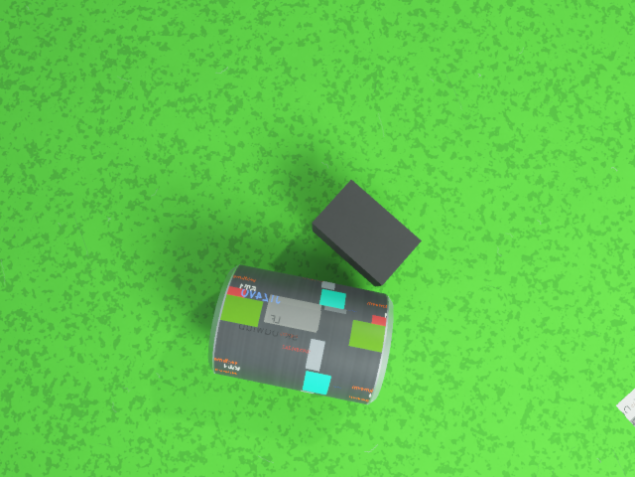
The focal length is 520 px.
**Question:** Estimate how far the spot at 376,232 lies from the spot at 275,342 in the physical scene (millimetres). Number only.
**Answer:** 100

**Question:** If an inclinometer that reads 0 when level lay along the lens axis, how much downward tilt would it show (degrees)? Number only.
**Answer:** 84

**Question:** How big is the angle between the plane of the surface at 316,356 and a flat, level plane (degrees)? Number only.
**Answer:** 15

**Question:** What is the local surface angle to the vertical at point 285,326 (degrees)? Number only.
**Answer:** 83

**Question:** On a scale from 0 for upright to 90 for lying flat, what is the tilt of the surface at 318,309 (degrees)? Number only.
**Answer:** 60

